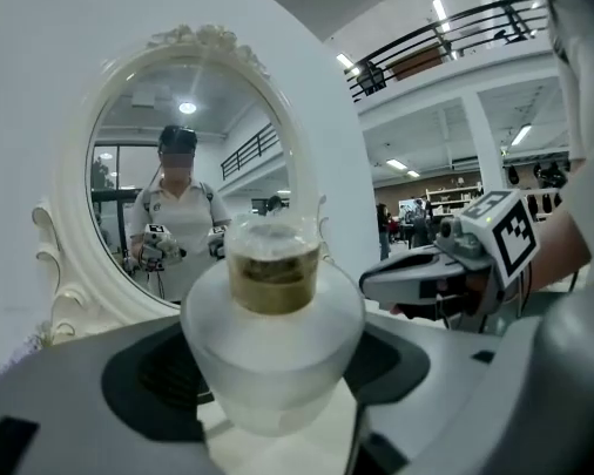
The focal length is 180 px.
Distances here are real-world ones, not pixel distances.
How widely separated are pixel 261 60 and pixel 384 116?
263.1cm

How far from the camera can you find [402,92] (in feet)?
6.033

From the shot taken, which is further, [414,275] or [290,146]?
[290,146]

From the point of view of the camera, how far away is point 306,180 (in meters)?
0.465

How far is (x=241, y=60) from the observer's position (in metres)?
0.299

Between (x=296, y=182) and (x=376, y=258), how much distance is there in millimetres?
605

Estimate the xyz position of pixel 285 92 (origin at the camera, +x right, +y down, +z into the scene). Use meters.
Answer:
(-0.018, -0.421, 0.419)

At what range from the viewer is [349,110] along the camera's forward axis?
0.755 meters

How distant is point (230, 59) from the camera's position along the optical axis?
11.29 inches

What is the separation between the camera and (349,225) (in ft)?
2.091

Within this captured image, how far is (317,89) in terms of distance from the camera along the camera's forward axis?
1.819ft

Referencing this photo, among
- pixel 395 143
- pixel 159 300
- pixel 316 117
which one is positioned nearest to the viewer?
pixel 159 300

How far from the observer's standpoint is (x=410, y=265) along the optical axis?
0.204 metres

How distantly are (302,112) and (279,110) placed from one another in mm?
103

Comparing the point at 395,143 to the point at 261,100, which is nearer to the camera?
the point at 261,100

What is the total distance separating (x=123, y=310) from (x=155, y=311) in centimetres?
4.8

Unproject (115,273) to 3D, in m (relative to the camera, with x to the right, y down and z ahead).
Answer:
(-0.258, 0.060, 0.176)
